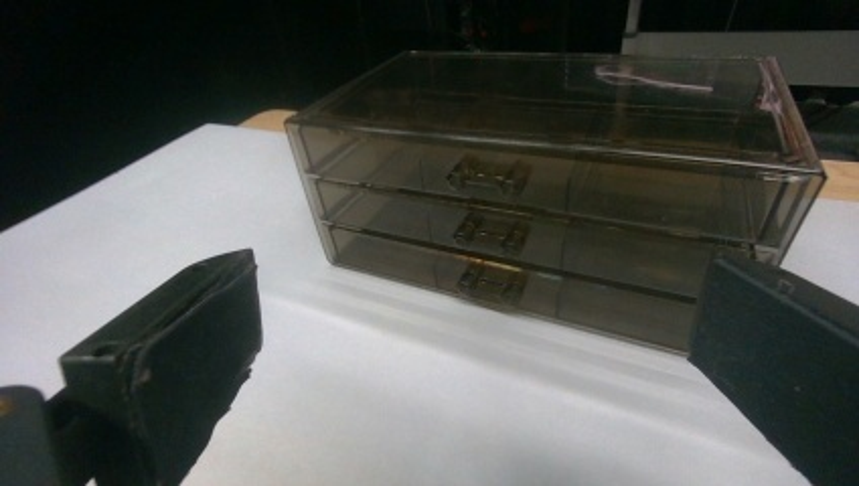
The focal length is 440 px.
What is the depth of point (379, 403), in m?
0.212
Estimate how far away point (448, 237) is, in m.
0.237
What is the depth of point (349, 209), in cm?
25.9
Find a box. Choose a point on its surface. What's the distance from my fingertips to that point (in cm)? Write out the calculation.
Where the fingertips would meet: pixel (463, 276), depth ~ 11.2 cm
Box: pixel (535, 183), depth ~ 19.3 cm
Forward = object depth - fingertip depth = 19.3 - 11.2 = 8.1 cm
Right of the fingertips ~ 3.8 cm
Down from the fingertips ~ -3.5 cm
Distance = sqrt(forward**2 + right**2 + down**2) = sqrt(8.1**2 + 3.8**2 + (-3.5)**2) = 9.6 cm
